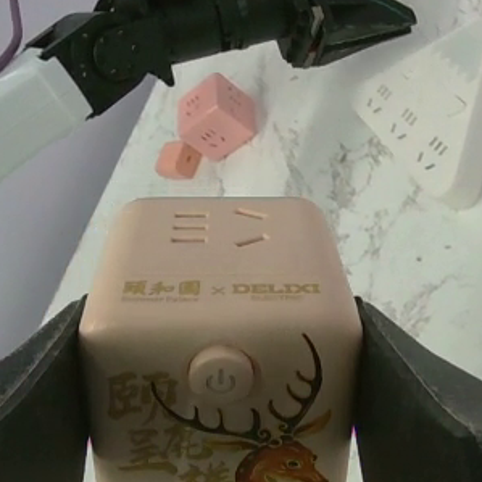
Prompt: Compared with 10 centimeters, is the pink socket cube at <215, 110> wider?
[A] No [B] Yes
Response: [A]

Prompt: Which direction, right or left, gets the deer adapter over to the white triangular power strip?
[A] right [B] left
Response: [A]

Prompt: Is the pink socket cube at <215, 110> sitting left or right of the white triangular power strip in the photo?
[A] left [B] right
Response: [A]

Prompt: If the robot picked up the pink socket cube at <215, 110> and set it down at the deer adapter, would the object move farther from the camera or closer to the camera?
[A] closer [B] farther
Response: [A]

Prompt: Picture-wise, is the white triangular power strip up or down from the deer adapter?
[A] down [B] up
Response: [B]

